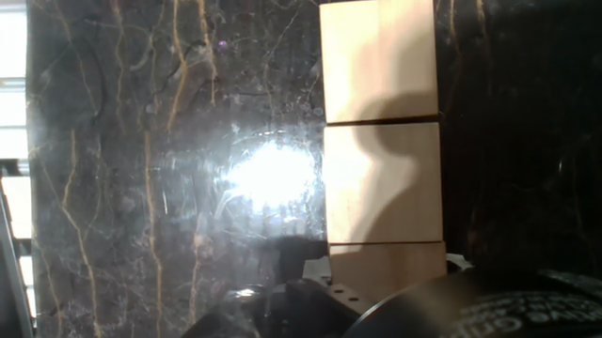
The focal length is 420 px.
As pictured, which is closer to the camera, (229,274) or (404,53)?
(404,53)

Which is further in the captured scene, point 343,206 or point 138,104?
point 138,104

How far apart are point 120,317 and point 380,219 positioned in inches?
6.14

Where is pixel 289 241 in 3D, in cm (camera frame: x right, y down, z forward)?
(-1.0, 3.8, 23.1)

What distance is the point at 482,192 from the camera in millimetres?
227

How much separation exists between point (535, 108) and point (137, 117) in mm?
213

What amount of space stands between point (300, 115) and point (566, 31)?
147mm

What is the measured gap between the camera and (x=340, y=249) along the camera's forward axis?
18.2cm

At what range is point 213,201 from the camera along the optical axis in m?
0.232

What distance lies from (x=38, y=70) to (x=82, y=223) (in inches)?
3.43

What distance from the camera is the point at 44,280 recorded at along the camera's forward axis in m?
0.236

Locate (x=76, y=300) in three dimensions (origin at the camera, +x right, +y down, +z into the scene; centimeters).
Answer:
(-12.7, 7.1, 23.5)

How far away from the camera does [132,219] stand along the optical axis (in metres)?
0.233

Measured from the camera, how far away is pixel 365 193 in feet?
0.591

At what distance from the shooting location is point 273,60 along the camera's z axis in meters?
0.229

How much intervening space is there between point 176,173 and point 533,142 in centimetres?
19.2

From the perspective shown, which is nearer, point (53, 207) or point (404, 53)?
point (404, 53)

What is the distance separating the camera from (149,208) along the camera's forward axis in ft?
0.764

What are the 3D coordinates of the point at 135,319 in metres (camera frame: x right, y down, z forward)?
(-0.094, 0.081, 0.234)

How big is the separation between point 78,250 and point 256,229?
9.8cm

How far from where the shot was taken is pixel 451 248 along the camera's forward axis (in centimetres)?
22.9
